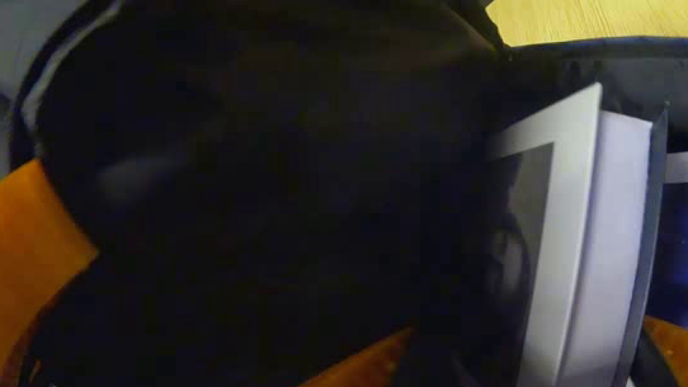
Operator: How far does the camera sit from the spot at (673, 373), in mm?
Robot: About 73 mm.
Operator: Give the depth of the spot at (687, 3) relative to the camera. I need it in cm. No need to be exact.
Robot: About 20 cm from the camera.
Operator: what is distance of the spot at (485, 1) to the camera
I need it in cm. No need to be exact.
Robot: 50 cm.
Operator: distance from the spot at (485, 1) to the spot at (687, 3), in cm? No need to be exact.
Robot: ~34 cm
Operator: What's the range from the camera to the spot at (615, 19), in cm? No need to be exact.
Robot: Roughly 28 cm.
